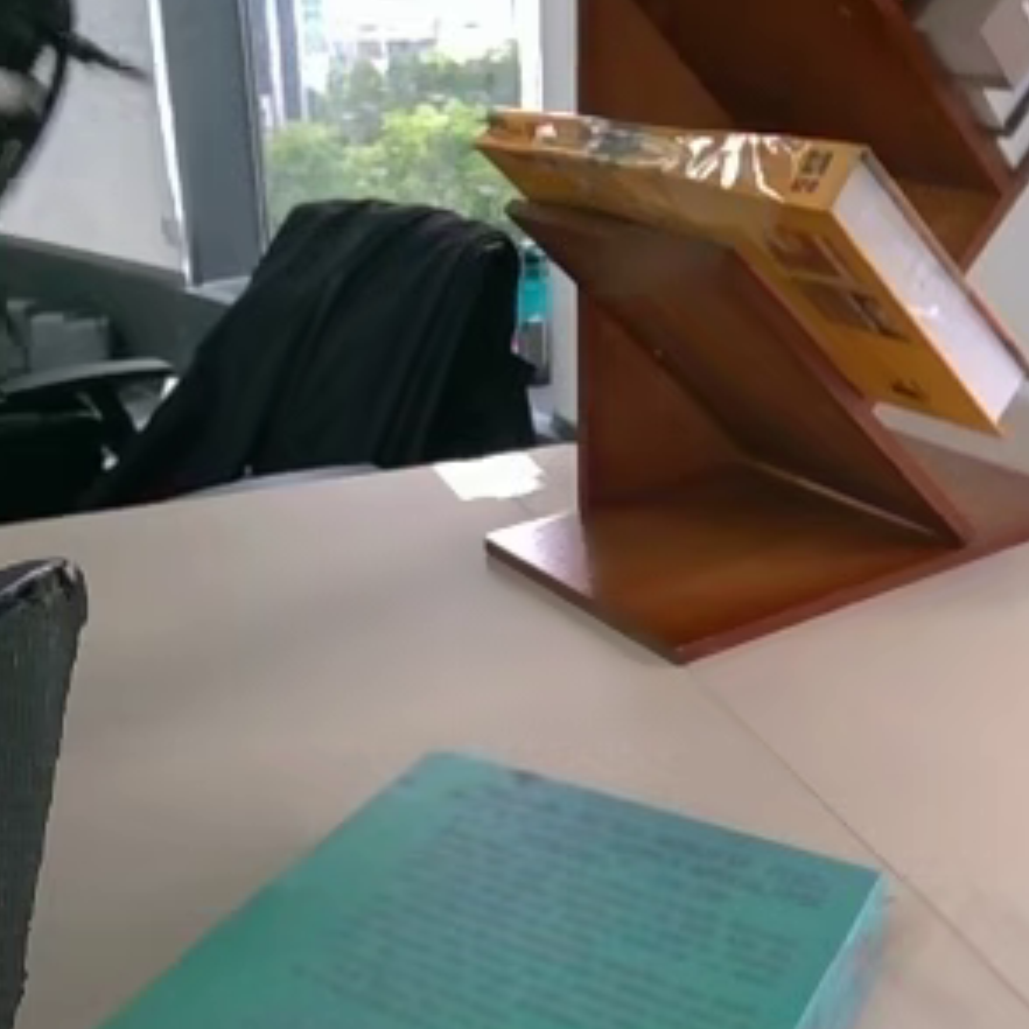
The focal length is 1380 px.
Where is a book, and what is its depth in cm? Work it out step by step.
Position in the image: (754, 250)
Edges: (594, 117), (1023, 361)
Apparent size = √((1023 - 594)² + (361 - 117)²) = 494 px
True size ≈ 19.9 cm
Distance = focal length · true size / apparent size = 1380 · 19.9 / 494 = 55.6 cm
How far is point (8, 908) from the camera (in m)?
0.09
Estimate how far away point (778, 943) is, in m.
0.38
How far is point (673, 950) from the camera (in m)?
0.38
